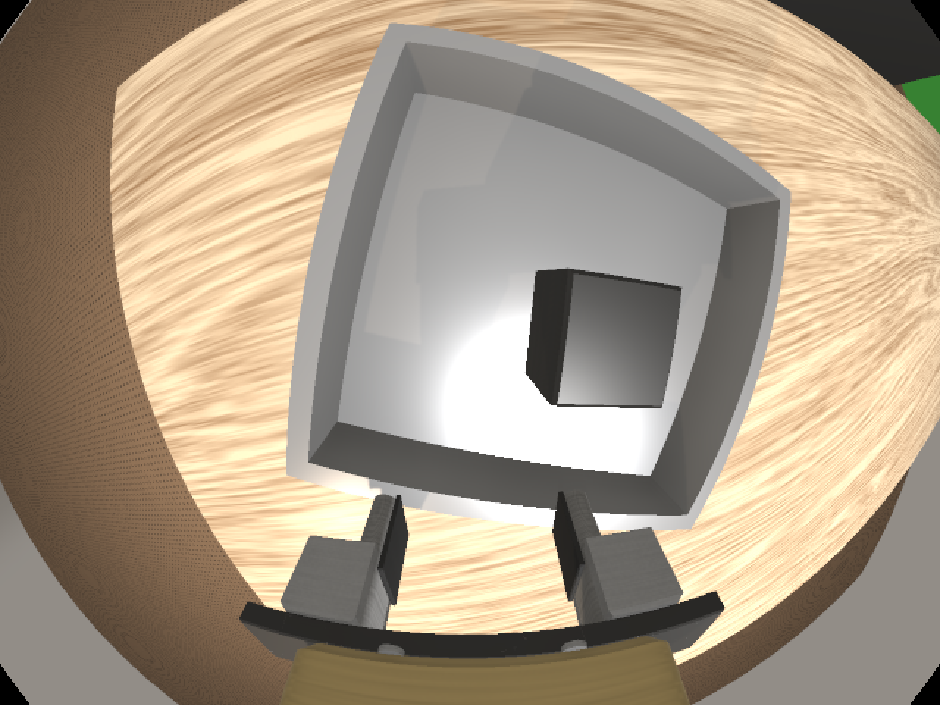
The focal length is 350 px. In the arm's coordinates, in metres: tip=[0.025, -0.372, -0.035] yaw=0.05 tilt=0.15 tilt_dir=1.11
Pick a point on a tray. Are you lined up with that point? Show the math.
Tray: at (460, 262)
Where the gripper would land: (478, 505)
Gap right in the picture ≈ -0.001 m
Gap up in the picture ≈ 0.074 m
Picture right, in the arm's axes = (cos(yaw), sin(yaw)) = (cos(0.05), sin(0.05)) = (0.999, 0.050)
Picture up, in the arm's axes = (-sin(yaw), cos(yaw)) = (-0.050, 0.999)
Move = gap right · picture right + gap up · picture up = -0.001 · (0.999, 0.050) + 0.074 · (-0.050, 0.999) = (-0.005, 0.074) m
Goal = tip + move = (0.025, -0.372) + (-0.005, 0.074) = (0.020, -0.298) m
Length of the move = √((-0.005)² + 0.074²) = 0.074 m
Lined up (within 0.02 m)? 0.074 ≥ 0.02, so no
